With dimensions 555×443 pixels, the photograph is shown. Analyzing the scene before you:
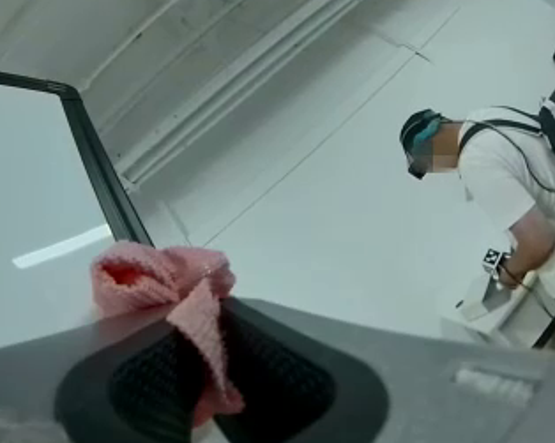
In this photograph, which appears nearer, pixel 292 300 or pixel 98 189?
pixel 98 189

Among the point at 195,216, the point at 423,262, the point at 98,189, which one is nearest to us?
the point at 98,189

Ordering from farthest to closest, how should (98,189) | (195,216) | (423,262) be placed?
(195,216)
(423,262)
(98,189)

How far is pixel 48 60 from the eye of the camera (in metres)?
1.325

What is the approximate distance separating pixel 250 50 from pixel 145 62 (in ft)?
3.816

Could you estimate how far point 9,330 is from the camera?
0.207ft

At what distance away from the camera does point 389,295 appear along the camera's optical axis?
1.835 meters

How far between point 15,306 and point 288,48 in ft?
6.938

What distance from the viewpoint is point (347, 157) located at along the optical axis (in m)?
1.985

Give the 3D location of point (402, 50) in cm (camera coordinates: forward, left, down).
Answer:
(198.4, -114.3, -136.6)

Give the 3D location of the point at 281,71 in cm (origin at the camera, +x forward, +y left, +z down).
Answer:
(221.4, -9.7, -134.5)

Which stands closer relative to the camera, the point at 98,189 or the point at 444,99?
the point at 98,189

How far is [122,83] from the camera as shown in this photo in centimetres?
197.9

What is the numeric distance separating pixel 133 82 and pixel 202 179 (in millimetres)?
1201

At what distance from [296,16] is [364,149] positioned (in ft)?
3.547

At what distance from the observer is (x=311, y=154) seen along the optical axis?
6.700 ft

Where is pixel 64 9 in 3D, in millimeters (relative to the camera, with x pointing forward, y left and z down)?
(1130, 1494, -1531)

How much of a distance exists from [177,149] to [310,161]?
1.009m

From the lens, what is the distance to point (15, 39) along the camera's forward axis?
3.316 feet

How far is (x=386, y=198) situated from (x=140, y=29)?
6.315ft

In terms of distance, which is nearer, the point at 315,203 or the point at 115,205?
the point at 115,205

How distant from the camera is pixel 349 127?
6.586 feet

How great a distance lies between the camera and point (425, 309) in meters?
1.782
